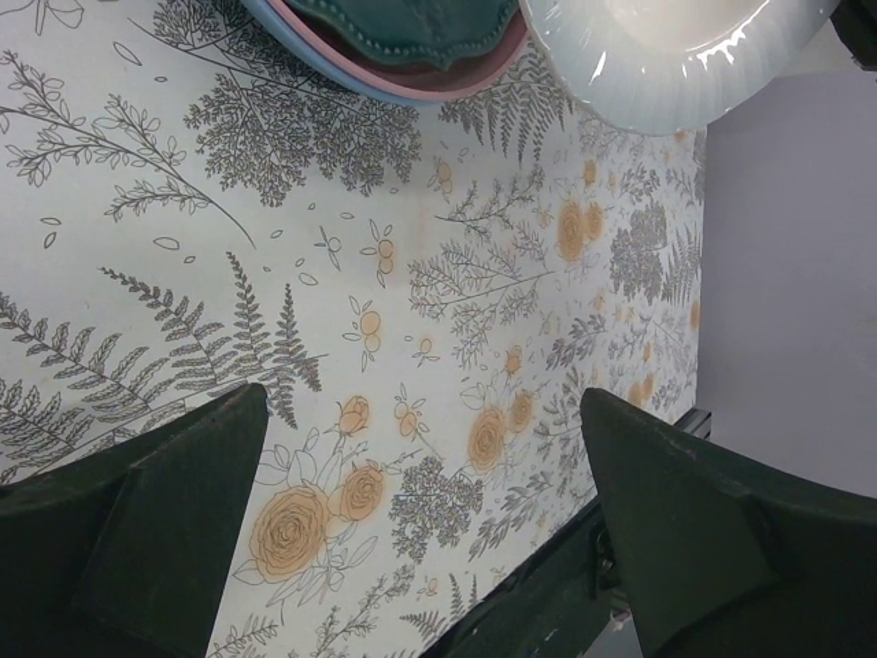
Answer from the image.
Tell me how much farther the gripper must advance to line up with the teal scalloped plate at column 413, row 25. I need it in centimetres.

14.8 centimetres

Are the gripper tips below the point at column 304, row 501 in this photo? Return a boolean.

false

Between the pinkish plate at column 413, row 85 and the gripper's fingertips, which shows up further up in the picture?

the pinkish plate at column 413, row 85

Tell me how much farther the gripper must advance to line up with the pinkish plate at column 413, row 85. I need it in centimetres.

13.2 centimetres

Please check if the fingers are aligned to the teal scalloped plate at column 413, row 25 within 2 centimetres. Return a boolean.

false

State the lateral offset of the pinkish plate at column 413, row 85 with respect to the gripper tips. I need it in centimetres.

left: 0.5 centimetres

